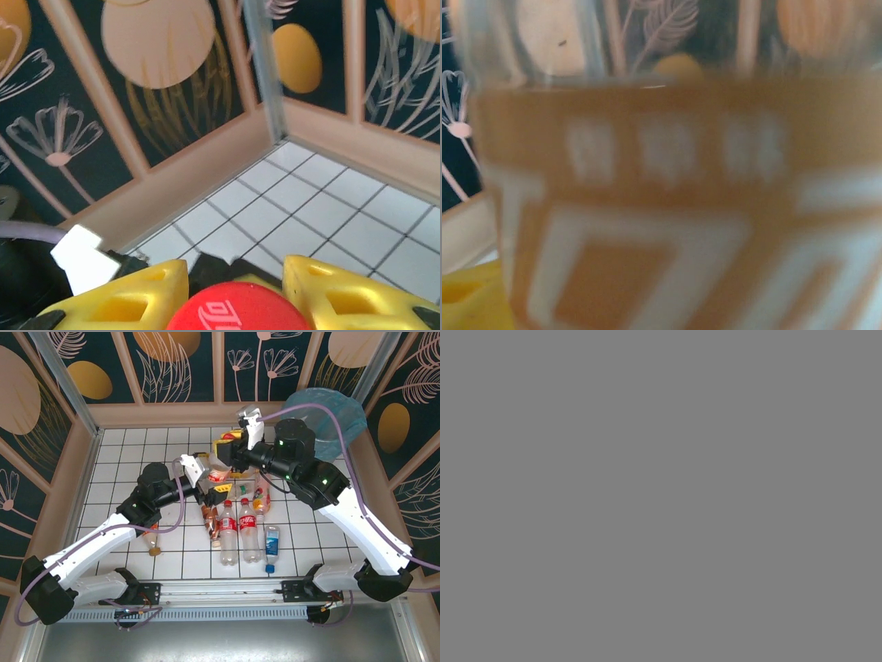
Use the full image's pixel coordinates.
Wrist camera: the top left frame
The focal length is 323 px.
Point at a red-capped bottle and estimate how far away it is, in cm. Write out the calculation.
Position in the image: (236, 323)
Edges: (174, 314), (300, 314)
Span in pixels = 300 - 174 = 126 px
Physical span ≈ 2.4 cm
Distance = focal length · physical span / span in pixels = 323 · 2.4 / 126 = 6.2 cm
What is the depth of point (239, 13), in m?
0.776
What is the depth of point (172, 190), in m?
0.834
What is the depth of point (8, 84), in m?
0.557
